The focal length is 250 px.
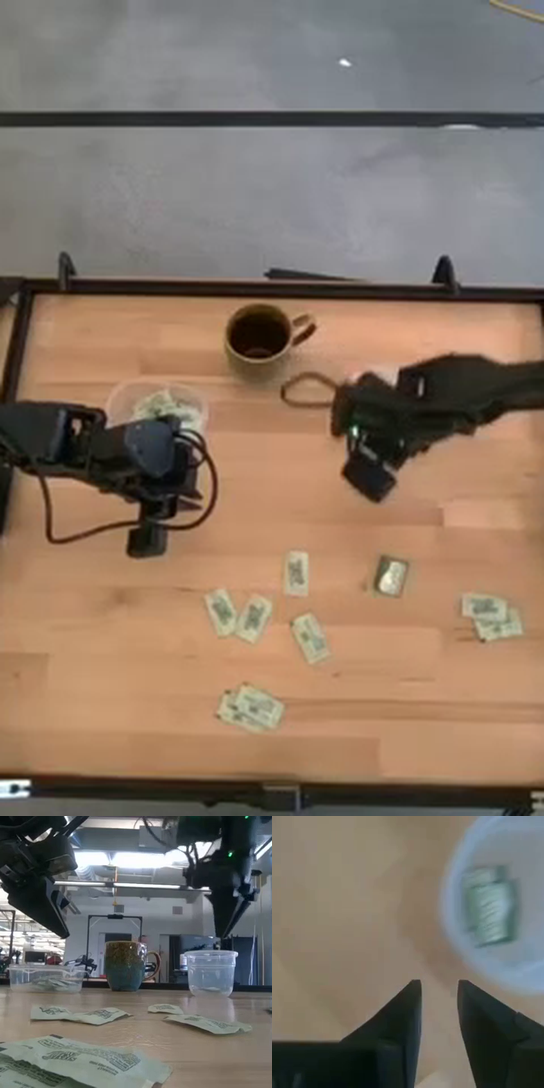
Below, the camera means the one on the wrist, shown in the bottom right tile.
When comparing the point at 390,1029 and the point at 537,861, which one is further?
the point at 537,861

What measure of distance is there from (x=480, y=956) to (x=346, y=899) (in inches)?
5.02

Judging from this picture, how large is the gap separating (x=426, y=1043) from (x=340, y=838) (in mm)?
191

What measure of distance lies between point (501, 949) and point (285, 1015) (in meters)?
0.198

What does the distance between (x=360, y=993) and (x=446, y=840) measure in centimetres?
15.0

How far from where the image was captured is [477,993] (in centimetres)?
8.9

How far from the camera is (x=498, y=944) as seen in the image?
0.220 m

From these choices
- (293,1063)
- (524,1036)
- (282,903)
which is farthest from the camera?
(282,903)

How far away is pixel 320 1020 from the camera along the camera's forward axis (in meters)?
0.214

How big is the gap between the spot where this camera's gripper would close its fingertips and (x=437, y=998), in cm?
11.7

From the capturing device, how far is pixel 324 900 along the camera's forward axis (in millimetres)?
202

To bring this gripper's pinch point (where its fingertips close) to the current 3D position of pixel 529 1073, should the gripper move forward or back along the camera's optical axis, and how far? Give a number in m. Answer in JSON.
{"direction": "back", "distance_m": 0.056}

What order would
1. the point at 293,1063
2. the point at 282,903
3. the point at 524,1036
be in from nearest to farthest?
the point at 293,1063 → the point at 524,1036 → the point at 282,903

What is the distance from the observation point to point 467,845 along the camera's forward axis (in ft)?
0.682

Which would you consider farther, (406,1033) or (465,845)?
(465,845)

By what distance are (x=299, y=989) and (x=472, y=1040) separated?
16.8cm

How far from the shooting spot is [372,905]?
207 millimetres

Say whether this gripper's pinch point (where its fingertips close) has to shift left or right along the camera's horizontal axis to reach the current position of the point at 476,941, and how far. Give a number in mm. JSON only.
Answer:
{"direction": "right", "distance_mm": 48}

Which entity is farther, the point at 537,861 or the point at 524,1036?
the point at 537,861

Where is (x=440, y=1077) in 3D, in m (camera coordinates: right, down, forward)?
(0.031, 0.119, 0.233)

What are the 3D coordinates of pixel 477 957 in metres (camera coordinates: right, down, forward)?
(0.063, 0.004, 0.222)

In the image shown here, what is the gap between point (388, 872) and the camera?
0.205m

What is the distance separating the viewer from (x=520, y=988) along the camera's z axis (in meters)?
0.230

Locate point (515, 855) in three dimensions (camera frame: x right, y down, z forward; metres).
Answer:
(0.095, -0.085, 0.213)

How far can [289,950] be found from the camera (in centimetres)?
20.4

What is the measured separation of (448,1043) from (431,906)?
127 mm

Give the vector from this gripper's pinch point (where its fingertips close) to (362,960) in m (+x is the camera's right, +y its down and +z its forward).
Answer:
(-0.051, -0.011, 0.102)
